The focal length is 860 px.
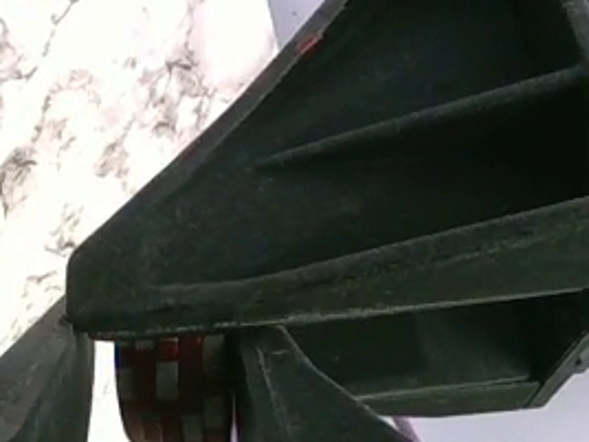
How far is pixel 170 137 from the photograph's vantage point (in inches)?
15.69

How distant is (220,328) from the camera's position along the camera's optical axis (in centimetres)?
12.3

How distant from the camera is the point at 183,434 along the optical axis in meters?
0.13

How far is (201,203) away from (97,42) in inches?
9.22

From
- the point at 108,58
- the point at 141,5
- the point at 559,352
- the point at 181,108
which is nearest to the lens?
the point at 559,352

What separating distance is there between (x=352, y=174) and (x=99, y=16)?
0.798 feet

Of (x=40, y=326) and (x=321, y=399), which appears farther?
(x=40, y=326)

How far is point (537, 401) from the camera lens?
0.582 ft

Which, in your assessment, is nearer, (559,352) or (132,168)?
(559,352)

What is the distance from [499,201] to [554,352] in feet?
0.14

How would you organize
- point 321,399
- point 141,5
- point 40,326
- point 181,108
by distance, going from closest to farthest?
point 321,399 < point 40,326 < point 141,5 < point 181,108

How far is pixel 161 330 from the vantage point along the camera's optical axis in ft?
0.40

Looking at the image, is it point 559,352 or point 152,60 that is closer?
point 559,352

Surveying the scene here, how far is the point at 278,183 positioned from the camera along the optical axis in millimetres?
130

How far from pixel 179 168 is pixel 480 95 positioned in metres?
0.04

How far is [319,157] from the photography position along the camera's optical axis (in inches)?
5.14

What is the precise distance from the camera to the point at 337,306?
0.12 m

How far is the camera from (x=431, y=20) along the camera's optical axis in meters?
0.14

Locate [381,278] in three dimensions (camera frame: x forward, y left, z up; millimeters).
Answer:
(119, -11, -8)

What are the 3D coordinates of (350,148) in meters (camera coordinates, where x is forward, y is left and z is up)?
(0.130, -0.008, 0.011)

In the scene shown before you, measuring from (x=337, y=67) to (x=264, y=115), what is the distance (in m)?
0.01

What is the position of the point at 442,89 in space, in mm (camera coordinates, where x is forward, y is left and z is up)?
(138, -23, 21)

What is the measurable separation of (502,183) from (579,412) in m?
0.57
